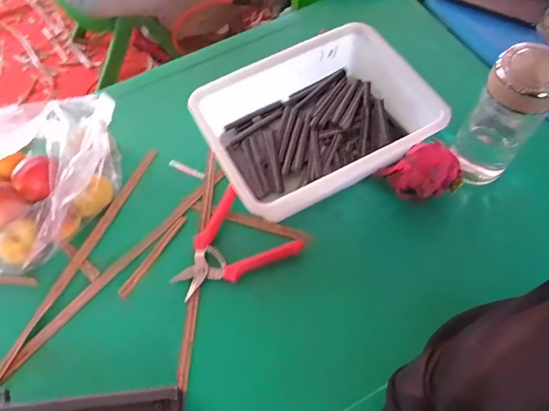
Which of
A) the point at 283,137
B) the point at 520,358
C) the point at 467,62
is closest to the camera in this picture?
the point at 520,358

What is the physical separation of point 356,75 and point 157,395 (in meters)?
0.48

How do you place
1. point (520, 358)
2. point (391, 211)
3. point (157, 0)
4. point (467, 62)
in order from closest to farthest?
1. point (520, 358)
2. point (391, 211)
3. point (467, 62)
4. point (157, 0)

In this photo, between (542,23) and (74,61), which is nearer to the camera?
(542,23)

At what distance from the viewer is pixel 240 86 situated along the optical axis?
0.59 metres

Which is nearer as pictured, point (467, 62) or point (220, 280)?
point (220, 280)

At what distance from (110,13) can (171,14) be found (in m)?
0.14

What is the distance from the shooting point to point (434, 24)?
657 mm

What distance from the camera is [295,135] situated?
56.5 cm

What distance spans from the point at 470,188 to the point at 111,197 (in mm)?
454

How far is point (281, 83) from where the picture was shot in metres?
0.60

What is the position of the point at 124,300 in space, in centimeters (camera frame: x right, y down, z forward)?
(-17.3, 11.0, 47.8)

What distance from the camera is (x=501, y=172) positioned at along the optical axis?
0.52m

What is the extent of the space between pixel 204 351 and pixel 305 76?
39.4cm

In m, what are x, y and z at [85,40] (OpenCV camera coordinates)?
(-0.651, -0.569, 1.434)

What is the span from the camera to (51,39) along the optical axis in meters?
1.43

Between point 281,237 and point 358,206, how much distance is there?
101 mm

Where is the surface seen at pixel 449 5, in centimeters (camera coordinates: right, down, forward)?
(27.2, -31.1, 64.7)

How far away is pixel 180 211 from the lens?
0.53 m

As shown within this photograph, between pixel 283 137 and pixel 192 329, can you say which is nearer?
pixel 192 329

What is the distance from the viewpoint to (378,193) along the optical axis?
1.686 feet

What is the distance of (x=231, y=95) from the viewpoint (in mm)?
588

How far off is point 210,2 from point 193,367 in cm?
89.1
